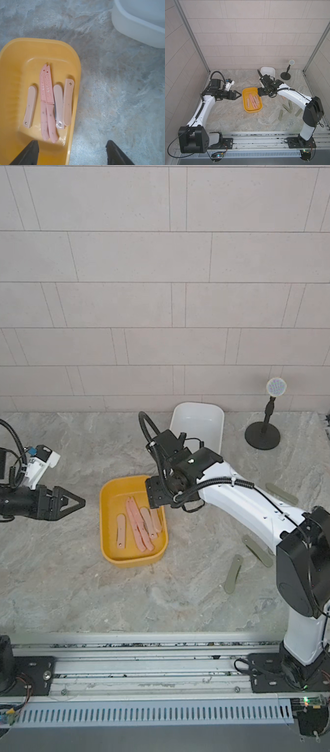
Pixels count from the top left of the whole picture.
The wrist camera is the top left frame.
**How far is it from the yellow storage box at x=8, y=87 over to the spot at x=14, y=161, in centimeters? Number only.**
19

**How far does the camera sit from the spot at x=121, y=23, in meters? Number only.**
0.20

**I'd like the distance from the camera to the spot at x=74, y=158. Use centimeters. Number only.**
23

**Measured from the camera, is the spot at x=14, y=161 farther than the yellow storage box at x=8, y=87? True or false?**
False

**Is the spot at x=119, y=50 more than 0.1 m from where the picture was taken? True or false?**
True

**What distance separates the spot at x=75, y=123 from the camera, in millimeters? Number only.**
233

